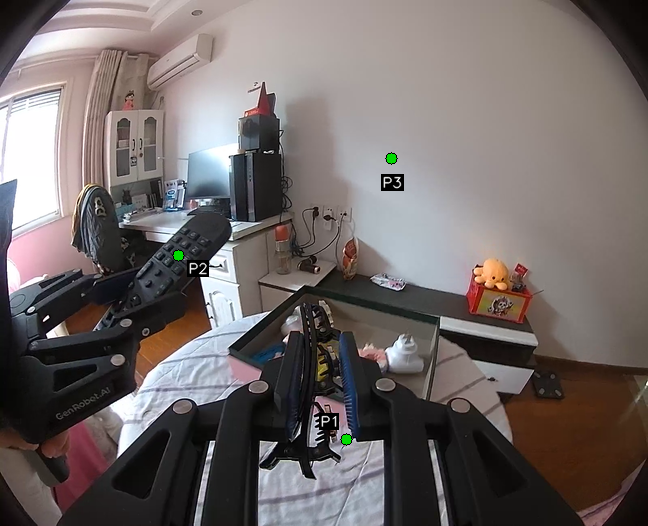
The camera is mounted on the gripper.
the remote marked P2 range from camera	15.1 centimeters
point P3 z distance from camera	117.4 centimeters
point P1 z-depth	26.0 centimeters
